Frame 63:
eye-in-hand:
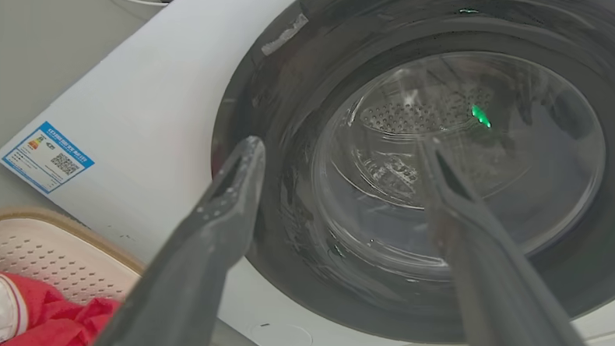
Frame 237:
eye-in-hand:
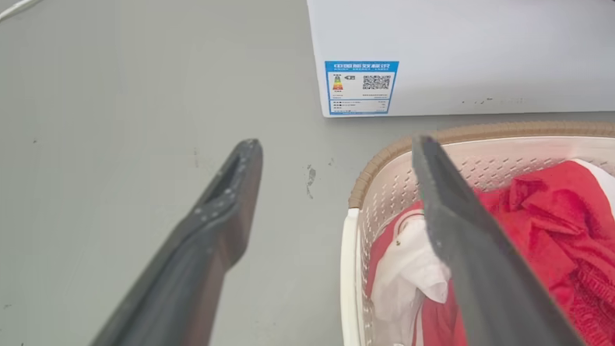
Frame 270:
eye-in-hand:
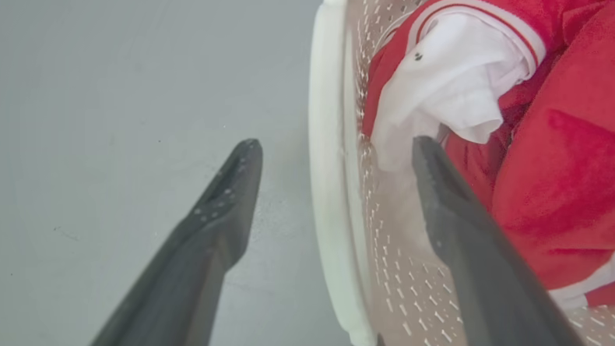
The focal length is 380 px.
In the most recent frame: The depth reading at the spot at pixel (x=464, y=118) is 20.7 cm.
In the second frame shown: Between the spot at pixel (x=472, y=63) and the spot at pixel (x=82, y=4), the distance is 63.7 cm.
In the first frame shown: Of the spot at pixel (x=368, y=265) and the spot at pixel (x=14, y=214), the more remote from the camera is the spot at pixel (x=368, y=265).
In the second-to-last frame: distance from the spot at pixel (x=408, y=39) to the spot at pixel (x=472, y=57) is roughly 7.0 cm
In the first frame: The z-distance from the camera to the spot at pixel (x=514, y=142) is 41.4 cm.
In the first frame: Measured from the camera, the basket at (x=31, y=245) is 43.8 cm away.
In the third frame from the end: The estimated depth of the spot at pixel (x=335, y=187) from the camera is 46.9 cm.
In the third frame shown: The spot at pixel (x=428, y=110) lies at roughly 21.0 cm from the camera.
